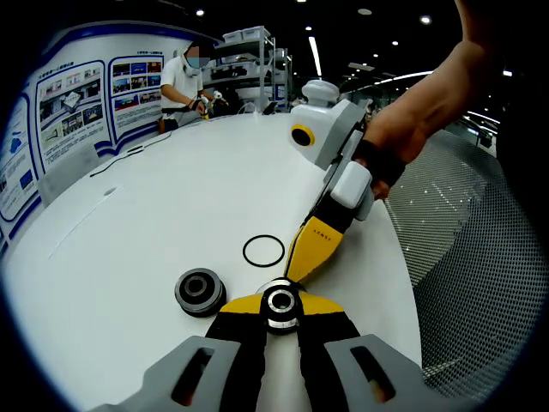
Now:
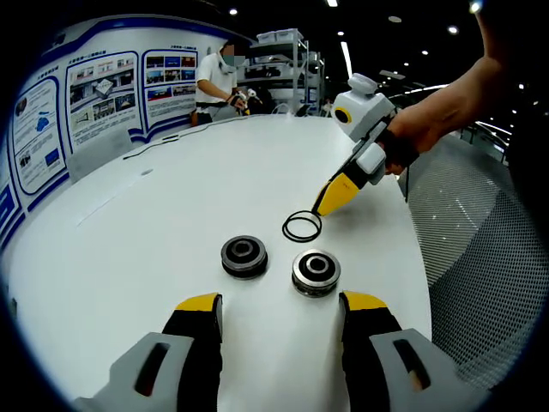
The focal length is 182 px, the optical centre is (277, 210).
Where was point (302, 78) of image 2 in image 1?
[269, 76]
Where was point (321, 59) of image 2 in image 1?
[288, 55]
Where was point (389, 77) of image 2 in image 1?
[358, 69]
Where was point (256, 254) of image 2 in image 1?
[211, 292]
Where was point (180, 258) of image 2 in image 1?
[140, 295]
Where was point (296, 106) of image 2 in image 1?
[263, 104]
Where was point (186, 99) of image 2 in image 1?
[153, 106]
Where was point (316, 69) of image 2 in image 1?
[284, 65]
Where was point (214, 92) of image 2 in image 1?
[176, 98]
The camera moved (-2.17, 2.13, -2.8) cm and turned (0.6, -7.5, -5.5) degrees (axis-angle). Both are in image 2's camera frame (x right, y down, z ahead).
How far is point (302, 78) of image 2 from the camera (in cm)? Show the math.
In image 1: (269, 76)
Lens distortion: too large to triangulate
Estimated depth ~ 247.5 cm
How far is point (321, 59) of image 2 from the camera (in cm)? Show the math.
In image 1: (288, 55)
Lens distortion: too large to triangulate
Estimated depth ~ 261.6 cm
